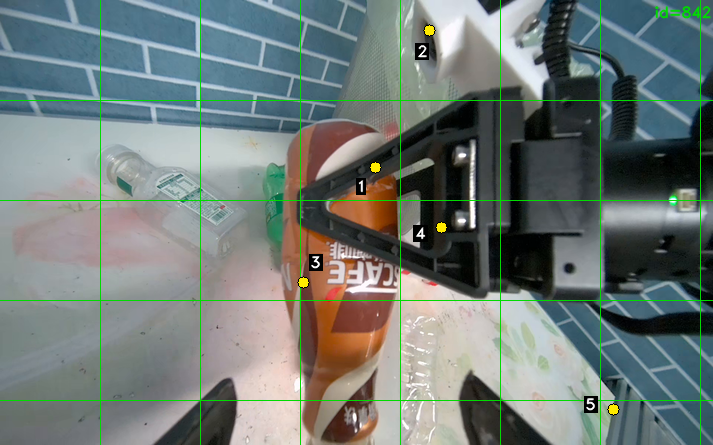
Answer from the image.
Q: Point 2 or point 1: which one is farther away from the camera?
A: point 2
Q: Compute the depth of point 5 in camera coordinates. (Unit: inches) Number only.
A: 18.2
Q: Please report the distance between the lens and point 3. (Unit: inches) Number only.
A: 4.4
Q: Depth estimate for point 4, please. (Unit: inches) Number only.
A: 3.6
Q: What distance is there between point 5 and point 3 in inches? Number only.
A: 26.8
